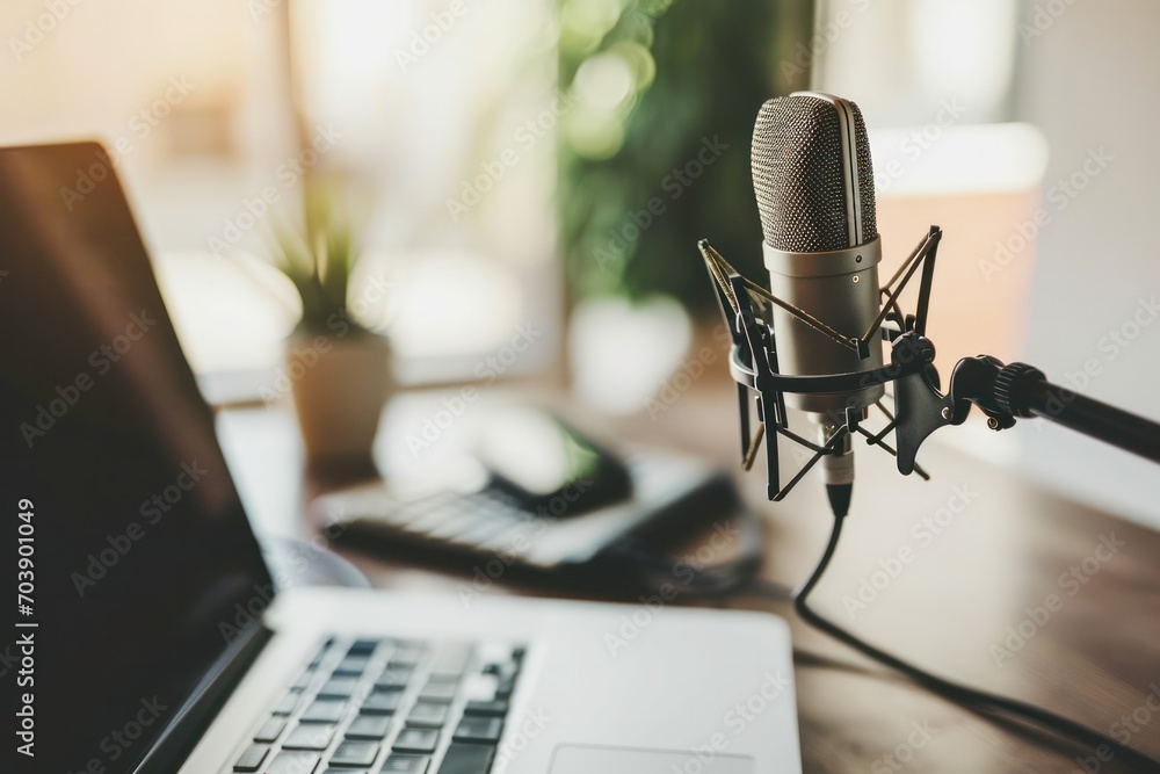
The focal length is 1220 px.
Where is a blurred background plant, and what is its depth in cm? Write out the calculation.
Pixel: (320, 257)
Endpoints: (317, 178), (324, 333)
Apparent size = √((324 − 317)² + (333 − 178)²) = 155 px
Actual size ≈ 12.3 cm
Distance = focal length × actual size / apparent size = 1220 × 12.3 / 155 = 96.8 cm
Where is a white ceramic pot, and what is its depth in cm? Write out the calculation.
Pixel: (339, 391)
Endpoints: (336, 458), (341, 337)
Apparent size = √((341 − 336)² + (458 − 337)²) = 121 px
Actual size ≈ 9.5 cm
Distance = focal length × actual size / apparent size = 1220 × 9.5 / 121 = 95.8 cm
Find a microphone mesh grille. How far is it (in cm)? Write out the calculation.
Pixel: (807, 175)
Endpoints: (791, 96), (823, 250)
Apparent size = √((823 − 791)² + (250 − 96)²) = 157 px
Actual size ≈ 7.3 cm
Distance = focal length × actual size / apparent size = 1220 × 7.3 / 157 = 56.7 cm
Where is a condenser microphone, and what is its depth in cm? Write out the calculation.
Pixel: (821, 255)
Endpoints: (804, 92), (842, 513)
Apparent size = √((842 − 804)² + (513 − 92)²) = 423 px
Actual size ≈ 19.9 cm
Distance = focal length × actual size / apparent size = 1220 × 19.9 / 423 = 57.4 cm
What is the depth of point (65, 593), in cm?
58.4
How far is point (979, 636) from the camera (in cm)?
72.2
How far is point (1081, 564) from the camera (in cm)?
79.4
